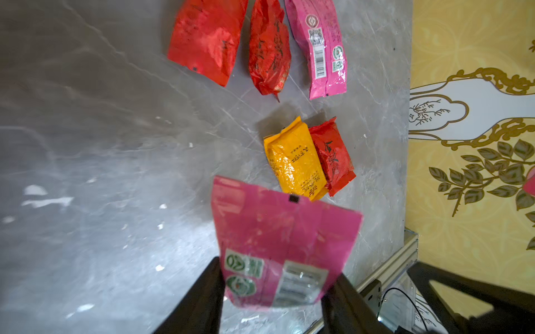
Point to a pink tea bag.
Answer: (283, 240)
